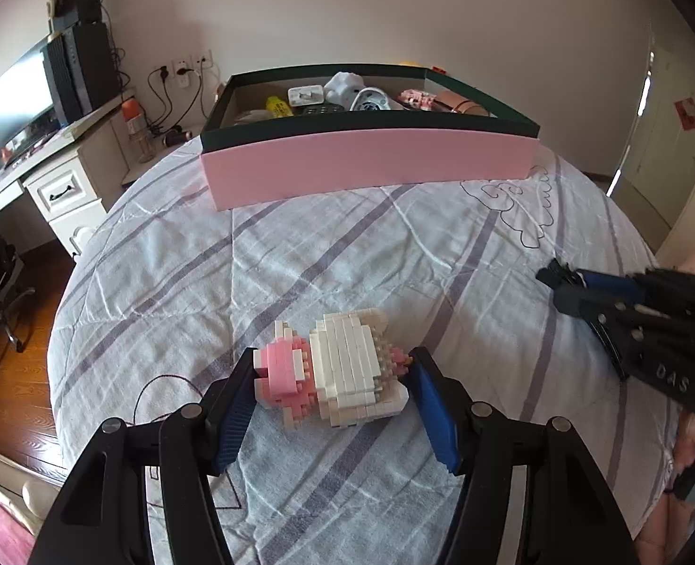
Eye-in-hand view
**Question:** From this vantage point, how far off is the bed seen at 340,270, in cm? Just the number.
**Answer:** 15.1

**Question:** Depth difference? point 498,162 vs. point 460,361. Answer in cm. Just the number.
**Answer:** 9.4

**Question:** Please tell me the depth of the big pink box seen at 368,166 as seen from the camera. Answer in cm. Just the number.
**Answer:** 19.1

